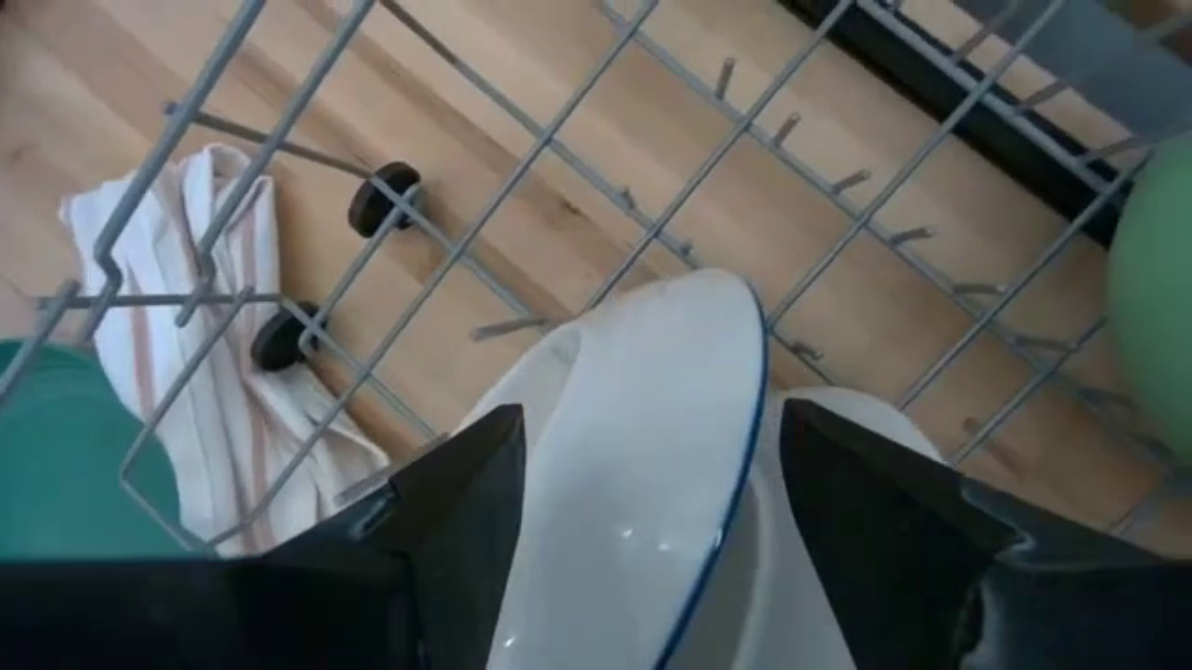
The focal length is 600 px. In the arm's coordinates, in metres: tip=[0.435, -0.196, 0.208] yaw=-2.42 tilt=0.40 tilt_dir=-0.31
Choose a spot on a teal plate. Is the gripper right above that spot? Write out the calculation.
Teal plate: at (71, 518)
Spot straight below the gripper: (702, 364)
Error right in the picture: about -0.390 m
Error up in the picture: about -0.103 m
Picture right, in the arm's axes = (cos(yaw), sin(yaw)) = (cos(-2.42), sin(-2.42)) = (-0.751, -0.661)
Picture up, in the arm's axes = (-sin(yaw), cos(yaw)) = (0.661, -0.751)
Move = error right * picture right + error up * picture up = -0.390 * (-0.751, -0.661) + (-0.103) * (0.661, -0.751) = (0.225, 0.335) m
New position = tip + move = (0.435, -0.196) + (0.225, 0.335) = (0.660, 0.139) m
Length of the move = sqrt(0.225^2 + 0.335^2) = 0.404 m
Lined up (within 0.02 m)? 0.404 >= 0.02, so no
